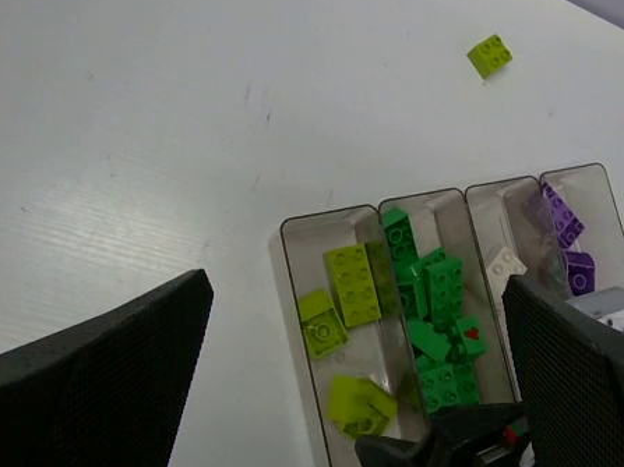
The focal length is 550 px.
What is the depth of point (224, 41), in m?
0.472
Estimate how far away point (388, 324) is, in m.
0.443
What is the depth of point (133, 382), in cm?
10.4
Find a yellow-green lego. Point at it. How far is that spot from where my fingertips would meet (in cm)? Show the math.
Where the fingertips would meet: at (354, 281), depth ≈ 14.9 cm
Yellow-green lego: at (487, 56), depth ≈ 54.1 cm
Ahead = object depth − fingertip depth = 54.1 − 14.9 = 39.2 cm
Right of the fingertips ≈ 11.7 cm
Down from the fingertips ≈ -17.7 cm
Straight-line distance = √(ahead² + right² + down²) = √(39.2² + 11.7² + (-17.7)²) = 44.6 cm
